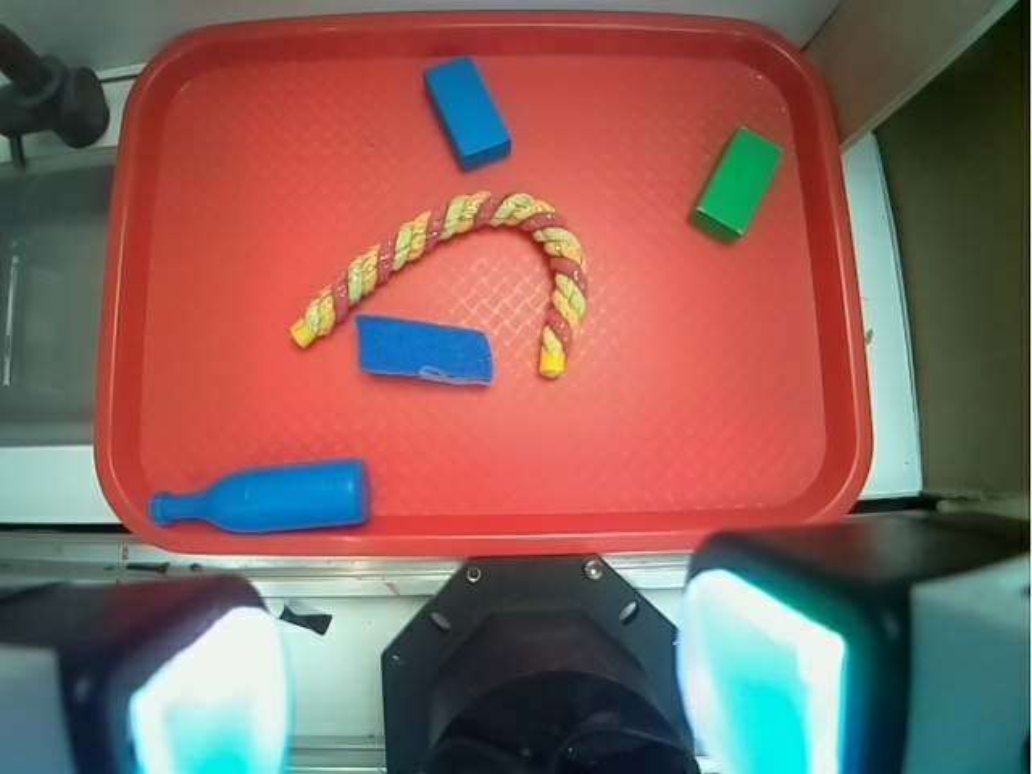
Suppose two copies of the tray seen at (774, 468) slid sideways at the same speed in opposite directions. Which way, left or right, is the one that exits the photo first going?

Right.

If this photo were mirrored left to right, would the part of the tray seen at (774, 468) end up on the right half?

No.

